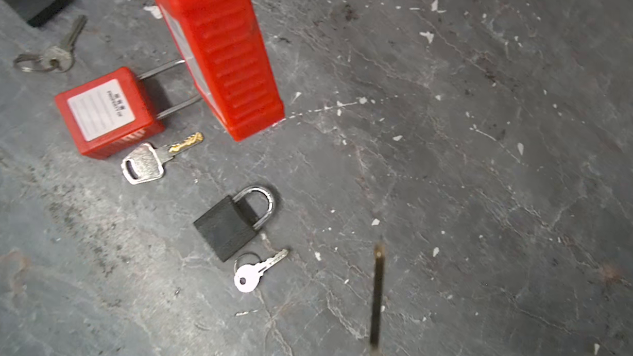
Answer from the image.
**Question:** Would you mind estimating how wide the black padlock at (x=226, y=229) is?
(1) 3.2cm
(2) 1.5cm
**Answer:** (1) 3.2cm

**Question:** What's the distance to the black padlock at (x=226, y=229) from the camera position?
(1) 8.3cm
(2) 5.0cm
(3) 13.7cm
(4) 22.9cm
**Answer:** (4) 22.9cm

